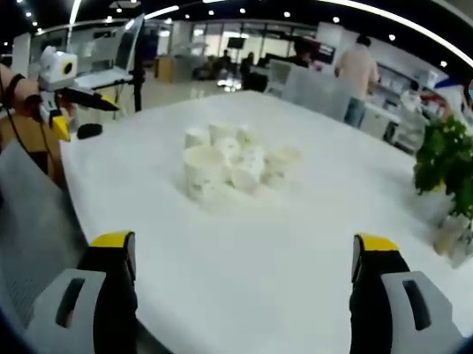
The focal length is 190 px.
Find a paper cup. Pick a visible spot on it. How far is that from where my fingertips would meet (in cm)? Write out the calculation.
Where the fingertips would meet: pixel (257, 229), depth ≈ 12.8 cm
Paper cup: pixel (196, 136), depth ≈ 37.7 cm
Forward = object depth − fingertip depth = 37.7 − 12.8 = 24.9 cm
Right of the fingertips ≈ -10.5 cm
Down from the fingertips ≈ -9.0 cm
Total distance = √(forward² + right² + down²) = √(24.9² + (-10.5)² + (-9.0)²) = 28.5 cm
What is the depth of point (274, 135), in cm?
65.8
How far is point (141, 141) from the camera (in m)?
0.48
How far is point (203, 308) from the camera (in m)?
0.17
